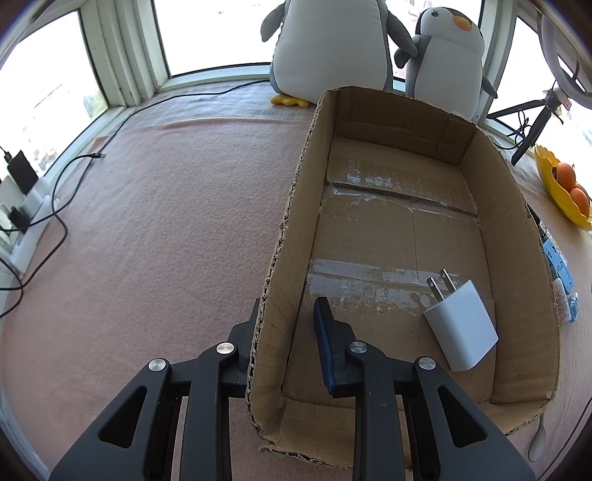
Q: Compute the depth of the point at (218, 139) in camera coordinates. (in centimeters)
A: 23.7 cm.
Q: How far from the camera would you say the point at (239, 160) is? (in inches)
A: 8.4 in.
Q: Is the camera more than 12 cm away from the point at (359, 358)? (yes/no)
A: No.
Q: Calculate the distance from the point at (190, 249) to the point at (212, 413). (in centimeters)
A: 13.4 cm.
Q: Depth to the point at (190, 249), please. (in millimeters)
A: 163 mm.
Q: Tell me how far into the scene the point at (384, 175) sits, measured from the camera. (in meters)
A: 0.191 m.
